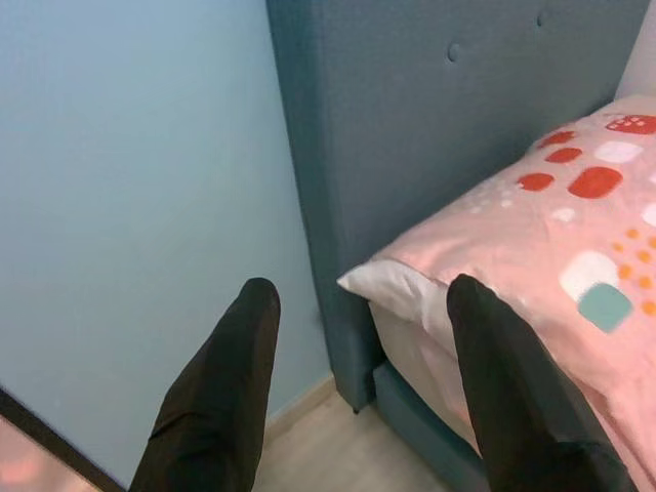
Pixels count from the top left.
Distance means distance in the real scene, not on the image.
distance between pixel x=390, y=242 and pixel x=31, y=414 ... 54.0 centimeters
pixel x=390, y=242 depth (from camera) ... 66.2 centimeters
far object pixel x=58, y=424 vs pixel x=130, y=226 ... pixel x=58, y=424
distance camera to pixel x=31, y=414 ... 52.9 centimeters
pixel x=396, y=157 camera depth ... 57.8 centimeters
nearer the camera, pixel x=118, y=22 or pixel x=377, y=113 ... pixel x=118, y=22
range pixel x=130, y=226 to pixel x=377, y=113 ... 32.2 centimeters
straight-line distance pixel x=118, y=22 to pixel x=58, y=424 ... 51.9 centimeters
